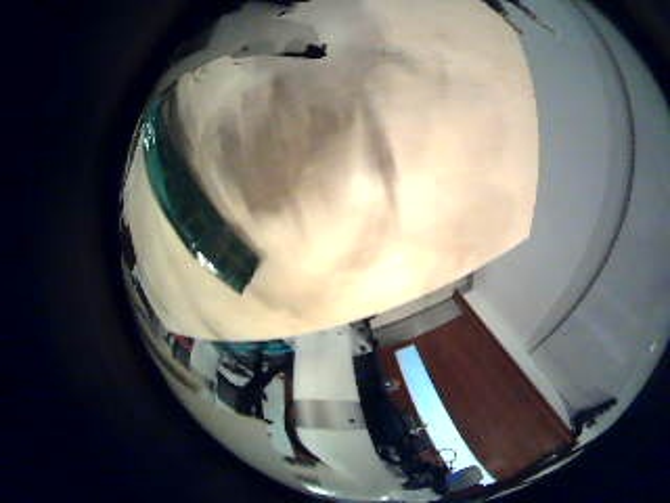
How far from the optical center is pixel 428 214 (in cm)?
14.0

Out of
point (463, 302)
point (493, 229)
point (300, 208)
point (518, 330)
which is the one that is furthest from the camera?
point (463, 302)

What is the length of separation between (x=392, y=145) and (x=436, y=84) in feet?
0.21

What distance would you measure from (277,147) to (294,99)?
0.03 meters

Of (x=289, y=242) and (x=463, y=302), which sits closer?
(x=289, y=242)

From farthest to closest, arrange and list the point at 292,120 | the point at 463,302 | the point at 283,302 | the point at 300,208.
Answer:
1. the point at 463,302
2. the point at 283,302
3. the point at 300,208
4. the point at 292,120

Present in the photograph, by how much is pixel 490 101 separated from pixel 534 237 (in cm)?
79.2

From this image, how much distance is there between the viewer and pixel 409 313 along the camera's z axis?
143.1cm

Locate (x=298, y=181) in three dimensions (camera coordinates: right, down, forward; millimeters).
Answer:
(-73, -28, 95)

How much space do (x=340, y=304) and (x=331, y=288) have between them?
0.03 m

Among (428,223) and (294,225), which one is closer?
(294,225)

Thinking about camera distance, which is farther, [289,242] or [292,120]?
[289,242]

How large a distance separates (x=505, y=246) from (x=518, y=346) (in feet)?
4.41

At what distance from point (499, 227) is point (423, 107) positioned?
16.5 cm

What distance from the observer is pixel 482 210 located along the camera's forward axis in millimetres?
161

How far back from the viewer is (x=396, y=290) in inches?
6.54

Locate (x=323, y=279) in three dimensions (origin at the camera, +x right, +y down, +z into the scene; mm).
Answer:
(-74, 54, 132)

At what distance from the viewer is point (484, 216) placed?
0.545 ft

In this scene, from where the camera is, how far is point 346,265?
0.13 meters

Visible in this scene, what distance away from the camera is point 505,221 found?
183mm

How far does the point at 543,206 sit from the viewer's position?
0.54 m

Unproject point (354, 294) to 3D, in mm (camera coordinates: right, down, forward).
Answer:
(-49, 75, 150)

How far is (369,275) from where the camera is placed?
0.15 metres
